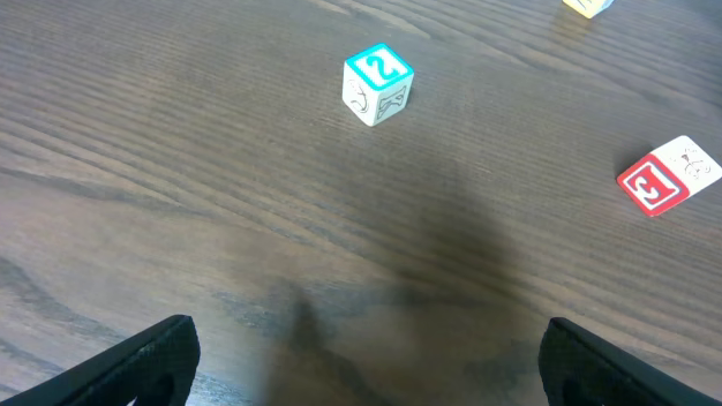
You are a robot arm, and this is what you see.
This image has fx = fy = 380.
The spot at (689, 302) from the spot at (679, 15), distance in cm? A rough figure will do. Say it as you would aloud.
twenty-seven centimetres
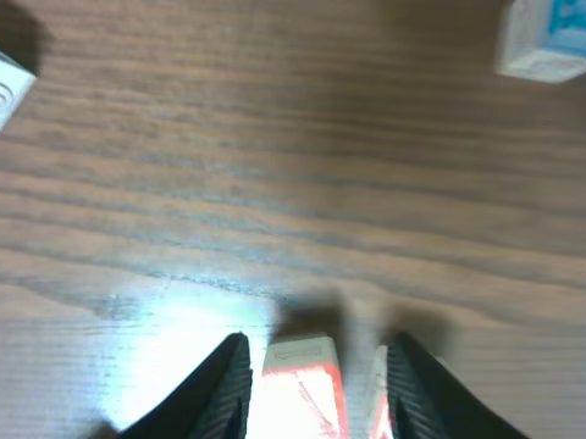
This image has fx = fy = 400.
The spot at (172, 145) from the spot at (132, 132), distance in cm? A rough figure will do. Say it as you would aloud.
two centimetres
